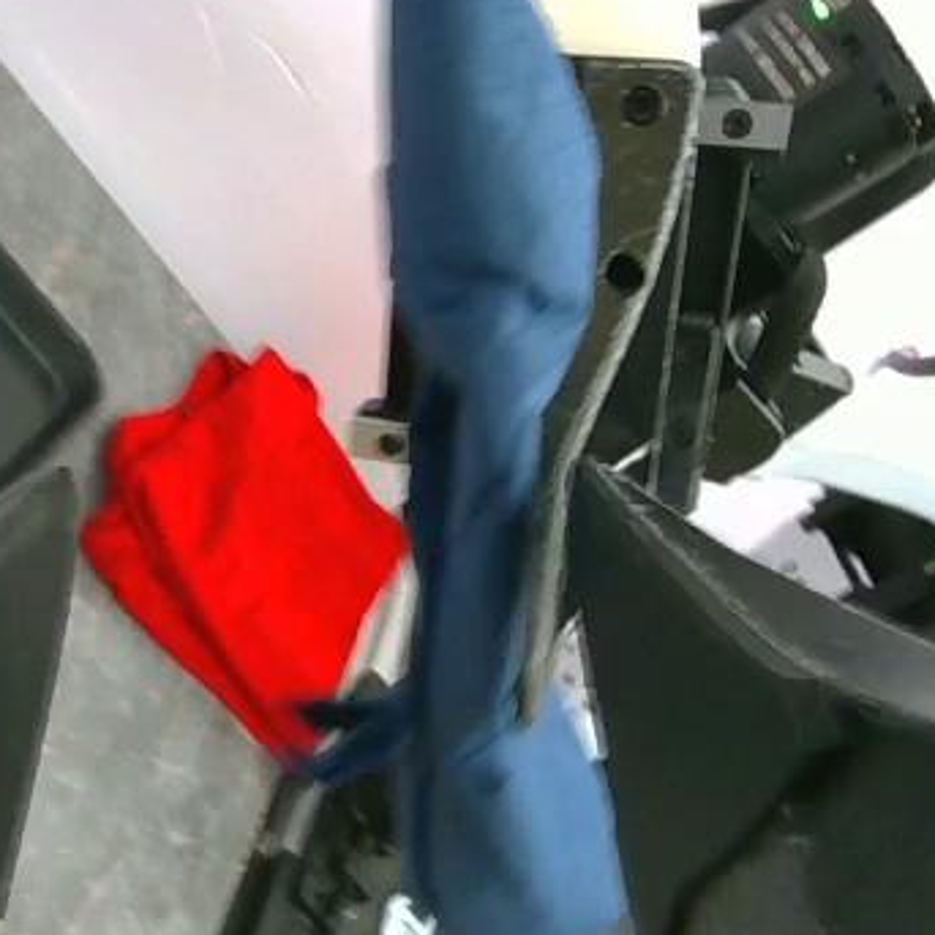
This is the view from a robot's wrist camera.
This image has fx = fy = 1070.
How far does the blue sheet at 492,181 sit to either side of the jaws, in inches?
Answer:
0.8 to the right
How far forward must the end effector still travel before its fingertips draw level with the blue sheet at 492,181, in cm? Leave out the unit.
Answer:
1.7
